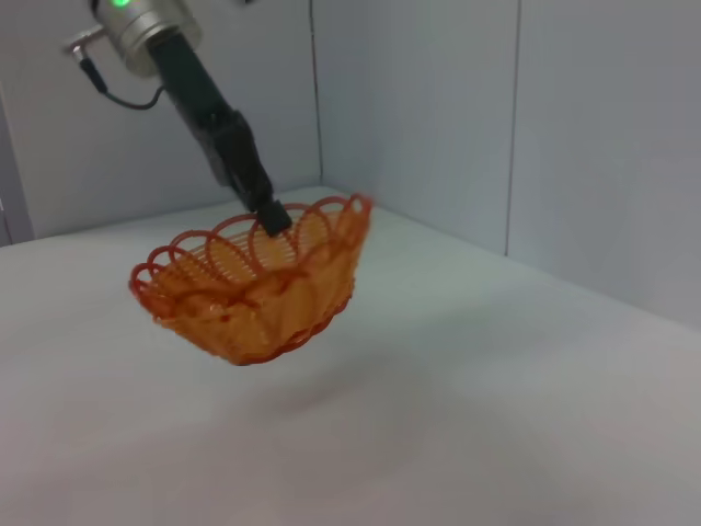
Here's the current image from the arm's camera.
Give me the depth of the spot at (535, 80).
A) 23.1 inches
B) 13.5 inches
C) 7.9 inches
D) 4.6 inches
A
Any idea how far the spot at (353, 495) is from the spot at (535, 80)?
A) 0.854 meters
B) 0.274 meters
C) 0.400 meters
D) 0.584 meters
C
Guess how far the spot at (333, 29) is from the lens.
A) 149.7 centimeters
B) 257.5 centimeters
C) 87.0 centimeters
C
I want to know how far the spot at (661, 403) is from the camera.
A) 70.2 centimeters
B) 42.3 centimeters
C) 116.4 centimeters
B
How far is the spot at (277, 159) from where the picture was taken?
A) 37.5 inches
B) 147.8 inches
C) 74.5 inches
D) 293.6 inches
A
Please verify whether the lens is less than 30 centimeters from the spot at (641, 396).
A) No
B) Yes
A
